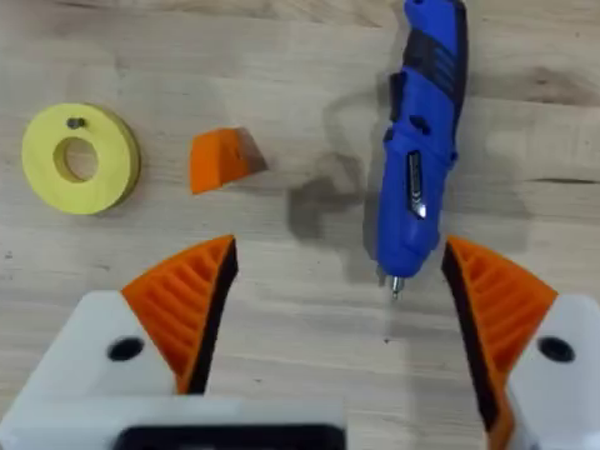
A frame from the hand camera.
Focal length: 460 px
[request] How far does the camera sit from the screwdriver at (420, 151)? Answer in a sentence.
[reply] That's 32 centimeters.
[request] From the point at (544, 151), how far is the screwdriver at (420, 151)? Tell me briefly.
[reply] About 11 centimeters.
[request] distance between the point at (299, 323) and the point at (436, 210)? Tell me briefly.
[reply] Looks like 16 centimeters.
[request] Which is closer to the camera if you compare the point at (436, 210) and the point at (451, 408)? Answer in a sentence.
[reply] The point at (436, 210) is nearer.
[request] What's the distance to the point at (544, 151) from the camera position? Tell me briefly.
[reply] About 35 centimeters from the camera.
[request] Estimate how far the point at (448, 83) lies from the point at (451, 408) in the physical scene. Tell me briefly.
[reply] Around 28 centimeters.
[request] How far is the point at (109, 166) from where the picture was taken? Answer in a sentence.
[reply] The depth is 38 centimeters.
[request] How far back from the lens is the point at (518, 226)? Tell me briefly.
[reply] Roughly 37 centimeters from the viewpoint.
